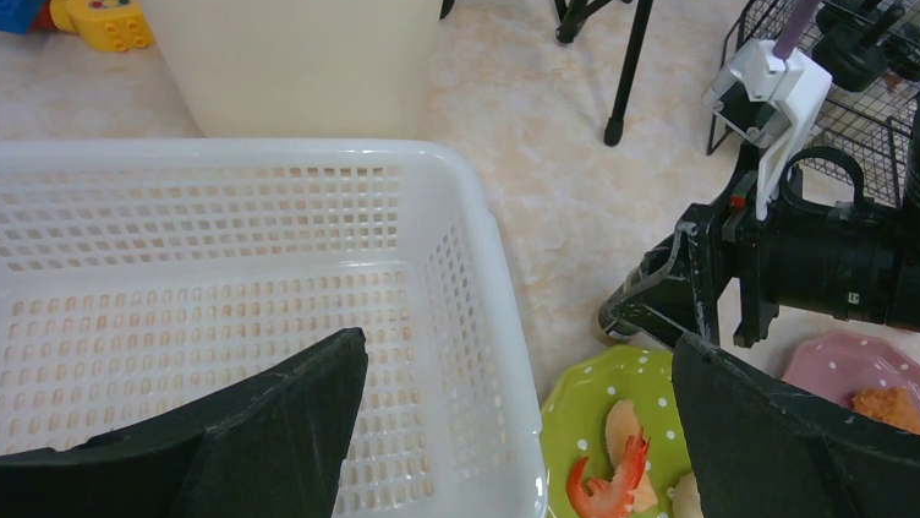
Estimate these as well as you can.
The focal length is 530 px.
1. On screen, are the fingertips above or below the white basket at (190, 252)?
The fingertips appear below the white basket at (190, 252) in the picture.
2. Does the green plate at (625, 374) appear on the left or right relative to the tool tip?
It's right for the green plate at (625, 374).
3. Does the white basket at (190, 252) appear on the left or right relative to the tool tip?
It's left for the white basket at (190, 252).
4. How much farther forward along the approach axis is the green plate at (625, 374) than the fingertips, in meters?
About 0.132 m, forward only.
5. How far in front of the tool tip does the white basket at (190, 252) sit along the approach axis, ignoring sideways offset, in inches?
Approximately 6.5 in.
